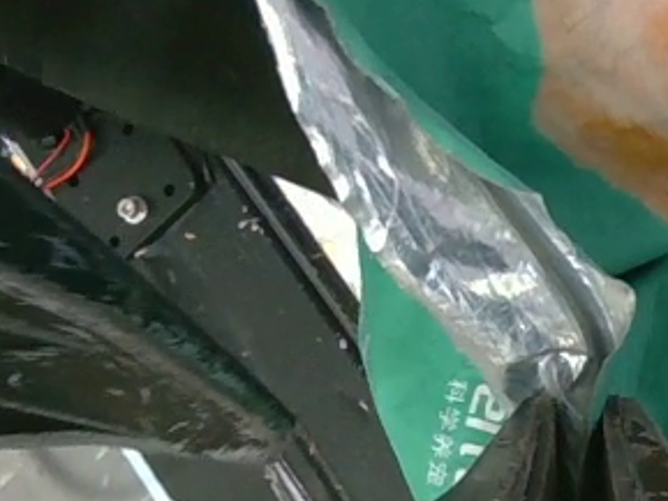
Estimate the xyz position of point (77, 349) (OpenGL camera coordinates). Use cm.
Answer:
(-3.5, -1.4, -15.4)

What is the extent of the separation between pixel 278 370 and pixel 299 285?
0.043m

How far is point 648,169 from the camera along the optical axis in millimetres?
172

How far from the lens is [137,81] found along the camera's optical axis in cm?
20.6

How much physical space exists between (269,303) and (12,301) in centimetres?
36.0

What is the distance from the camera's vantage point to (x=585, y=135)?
16.9cm

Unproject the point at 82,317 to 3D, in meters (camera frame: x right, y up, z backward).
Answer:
(-0.032, -0.009, -0.145)

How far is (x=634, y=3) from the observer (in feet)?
0.531

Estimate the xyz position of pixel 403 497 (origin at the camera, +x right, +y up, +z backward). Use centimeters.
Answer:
(3.3, -11.5, -46.8)

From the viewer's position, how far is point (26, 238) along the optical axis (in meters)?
0.138

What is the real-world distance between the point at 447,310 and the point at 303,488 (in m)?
0.370

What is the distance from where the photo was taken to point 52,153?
560 millimetres

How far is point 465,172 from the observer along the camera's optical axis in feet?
0.446

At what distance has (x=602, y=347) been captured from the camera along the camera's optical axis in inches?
5.24

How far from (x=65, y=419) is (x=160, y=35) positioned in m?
0.072

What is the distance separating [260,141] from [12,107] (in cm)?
35.7

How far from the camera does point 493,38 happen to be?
16.3cm
